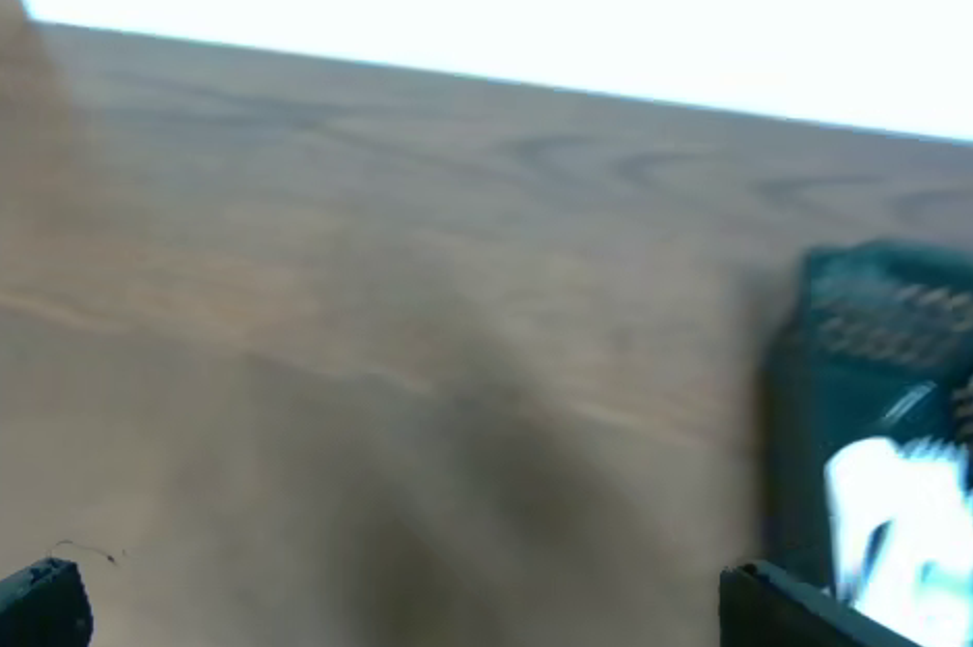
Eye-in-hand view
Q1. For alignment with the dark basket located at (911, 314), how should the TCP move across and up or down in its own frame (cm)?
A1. You'd move 29.1 centimetres right and 6.9 centimetres down.

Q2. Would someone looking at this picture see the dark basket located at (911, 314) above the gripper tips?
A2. Yes.

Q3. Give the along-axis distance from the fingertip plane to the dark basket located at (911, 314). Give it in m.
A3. Roughly 0.278 metres.

